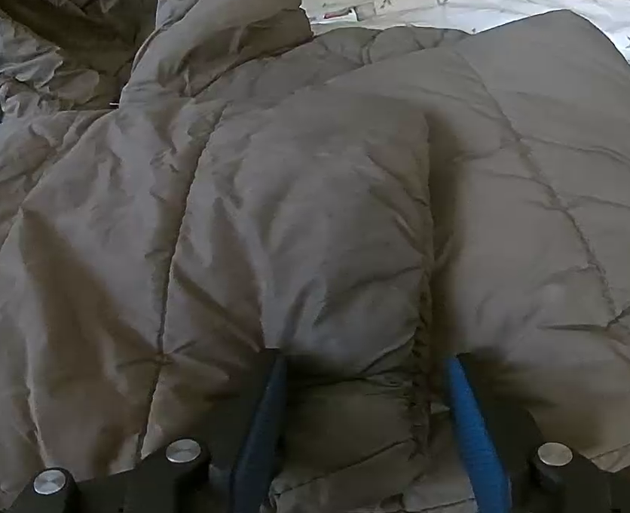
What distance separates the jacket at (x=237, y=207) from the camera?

~0.124 metres.

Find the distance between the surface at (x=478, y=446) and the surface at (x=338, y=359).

~0.039 metres.

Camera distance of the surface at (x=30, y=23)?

~0.260 metres.

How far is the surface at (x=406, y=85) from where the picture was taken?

~0.167 metres.

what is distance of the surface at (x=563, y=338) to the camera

~0.102 metres.

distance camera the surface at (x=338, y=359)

~0.107 metres.

